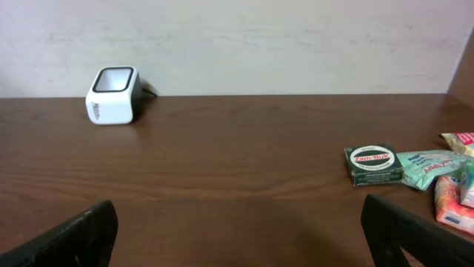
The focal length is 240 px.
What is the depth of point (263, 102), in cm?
58.2
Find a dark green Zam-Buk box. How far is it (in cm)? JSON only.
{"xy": [375, 169], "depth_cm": 32.9}
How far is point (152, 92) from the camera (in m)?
0.619
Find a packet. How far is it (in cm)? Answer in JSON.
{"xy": [426, 164], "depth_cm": 33.6}
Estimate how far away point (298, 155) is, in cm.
40.3
